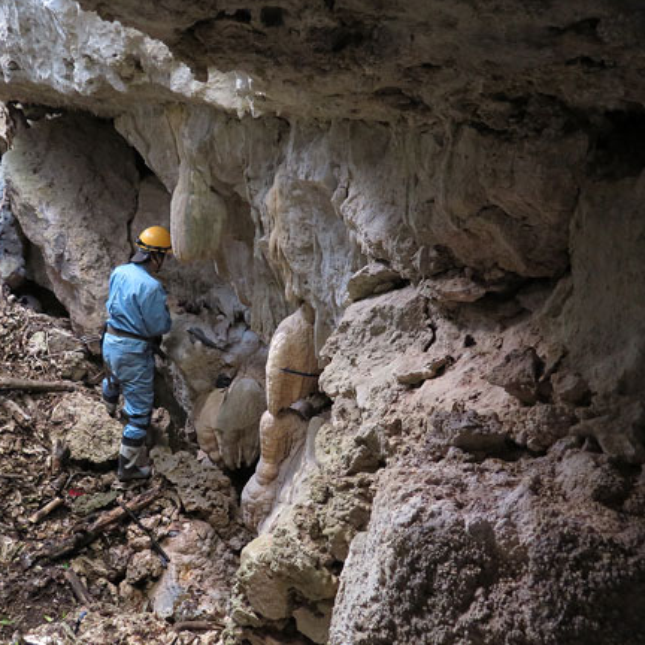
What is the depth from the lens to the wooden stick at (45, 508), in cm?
501.2
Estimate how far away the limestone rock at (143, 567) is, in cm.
469.1
